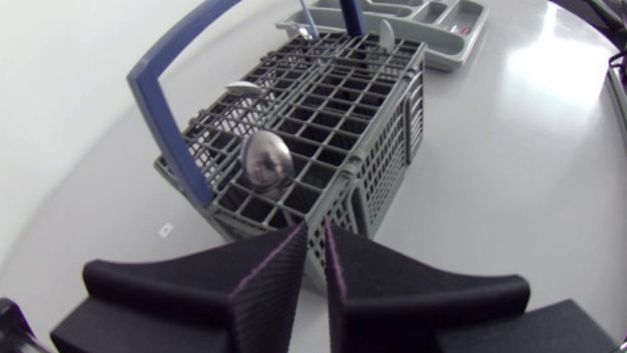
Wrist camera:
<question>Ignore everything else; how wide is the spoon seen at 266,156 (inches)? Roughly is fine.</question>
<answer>About 1 in</answer>
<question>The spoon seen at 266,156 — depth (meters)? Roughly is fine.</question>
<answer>About 0.16 m</answer>
